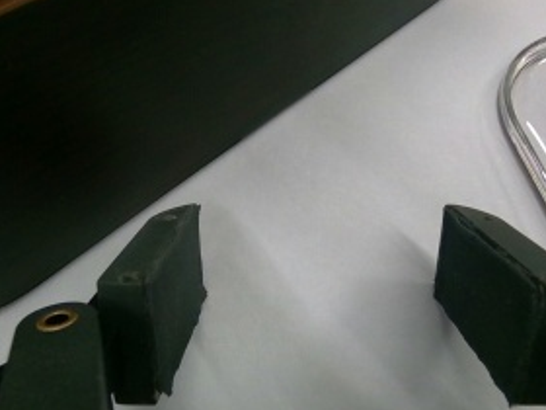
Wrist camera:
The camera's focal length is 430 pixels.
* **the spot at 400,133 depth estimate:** 0.133 m
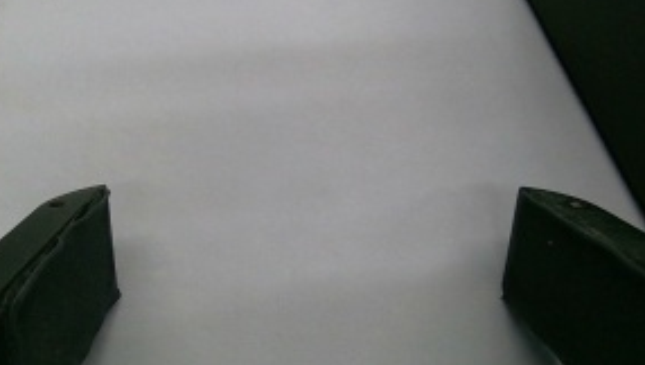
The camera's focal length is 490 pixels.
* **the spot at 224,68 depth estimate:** 0.156 m
